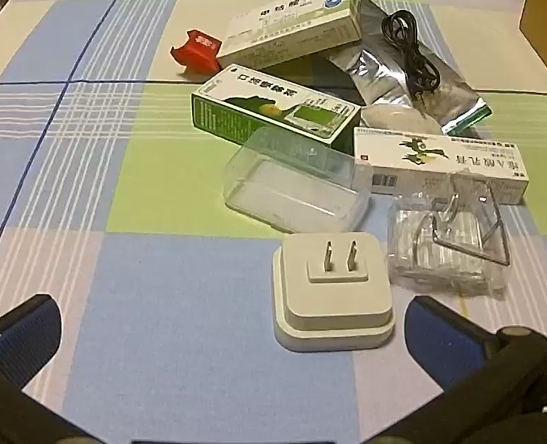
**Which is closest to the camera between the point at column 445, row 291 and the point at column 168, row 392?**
The point at column 168, row 392.

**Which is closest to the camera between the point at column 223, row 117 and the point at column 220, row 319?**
The point at column 220, row 319.

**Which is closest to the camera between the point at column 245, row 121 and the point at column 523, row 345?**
The point at column 523, row 345.

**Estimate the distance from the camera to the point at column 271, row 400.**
25.7 cm.

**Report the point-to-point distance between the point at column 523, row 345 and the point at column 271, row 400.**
18.5 cm.

